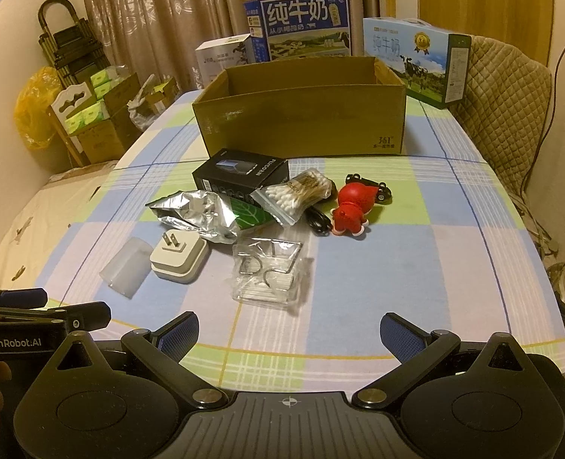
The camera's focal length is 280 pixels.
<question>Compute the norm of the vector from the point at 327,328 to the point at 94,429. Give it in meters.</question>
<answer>0.245 meters</answer>
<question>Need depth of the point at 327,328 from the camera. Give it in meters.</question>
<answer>0.259 meters</answer>
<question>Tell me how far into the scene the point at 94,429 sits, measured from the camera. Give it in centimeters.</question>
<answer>3.6 centimeters</answer>
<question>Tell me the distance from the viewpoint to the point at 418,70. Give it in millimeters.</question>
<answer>557 millimeters</answer>
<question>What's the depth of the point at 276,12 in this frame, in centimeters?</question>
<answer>46.6 centimeters</answer>
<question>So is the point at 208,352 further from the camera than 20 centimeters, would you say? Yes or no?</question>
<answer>Yes</answer>
